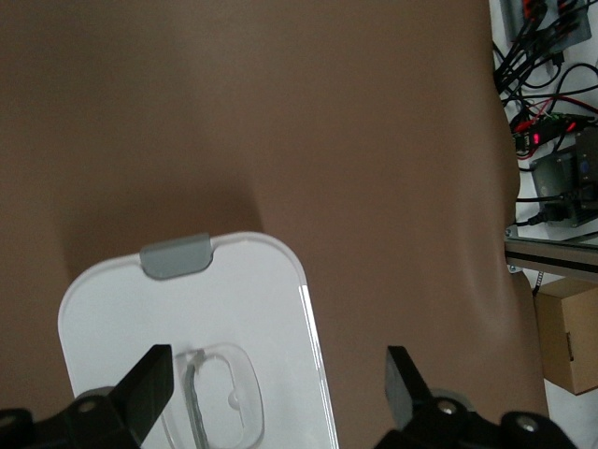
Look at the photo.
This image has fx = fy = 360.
What gripper opening do I need for the clip at (176,253) in centimetres? 3.5 centimeters
What size is the clip at (176,253) along its longest edge in centimetres? 6.6 centimeters
Checking: how far is the handle at (221,392) from my camera right now in centimetres? 35.5 centimeters
